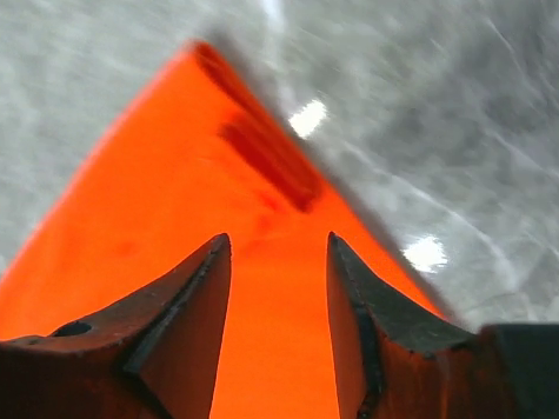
<question>Estimate the real-world distance between the spot at pixel 244,192 and the spot at pixel 254,368. I need it in meters. Use a full sentence.</question>
<answer>As the crow flies, the spot at pixel 244,192 to the spot at pixel 254,368 is 0.094 meters.</answer>
<question>i need the depth for the spot at pixel 254,368
I need it in meters. Use a full sentence.</question>
<answer>From the lens, the spot at pixel 254,368 is about 0.236 meters away.</answer>
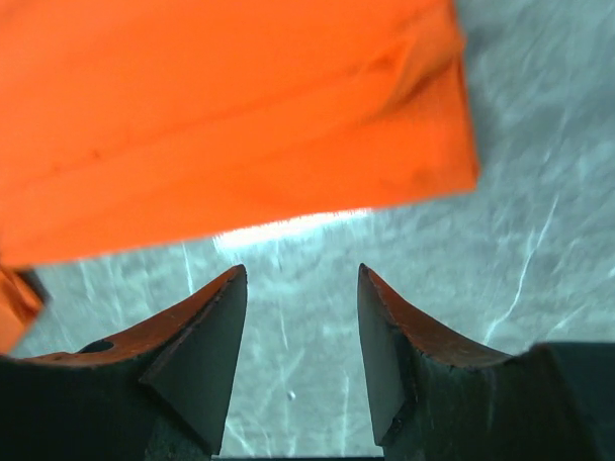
<question>Estimate the real-world distance between the spot at pixel 452,344 and the spot at pixel 400,124. I need it in meters. Use a full sentence.</question>
<answer>As the crow flies, the spot at pixel 452,344 to the spot at pixel 400,124 is 0.155 meters.</answer>
<question>i need the depth for the spot at pixel 588,160
I need it in meters. Use a full sentence.</question>
<answer>From the lens, the spot at pixel 588,160 is about 0.197 meters away.</answer>
